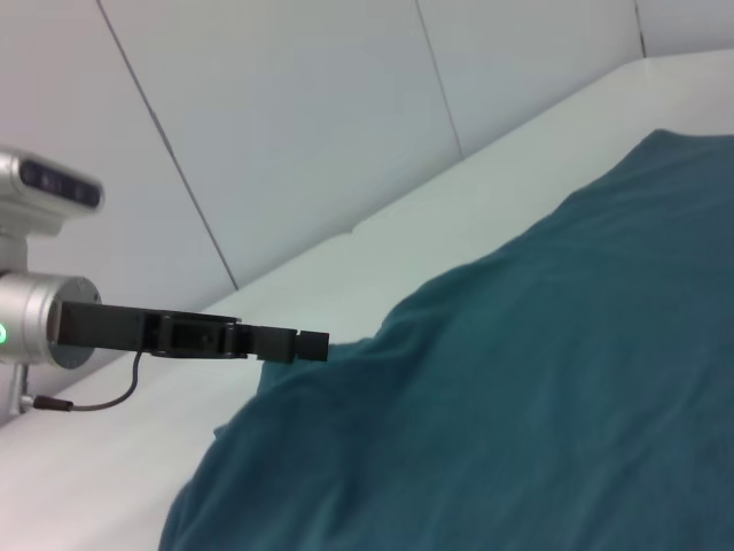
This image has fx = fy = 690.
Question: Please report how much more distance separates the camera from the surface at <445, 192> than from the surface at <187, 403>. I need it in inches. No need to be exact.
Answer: 10

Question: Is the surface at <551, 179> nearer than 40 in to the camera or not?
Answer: yep

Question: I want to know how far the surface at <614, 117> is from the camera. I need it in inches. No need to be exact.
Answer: 36

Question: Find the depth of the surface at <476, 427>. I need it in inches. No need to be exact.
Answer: 17

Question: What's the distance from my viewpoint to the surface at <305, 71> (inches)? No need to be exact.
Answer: 34

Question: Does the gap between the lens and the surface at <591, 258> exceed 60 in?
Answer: nope

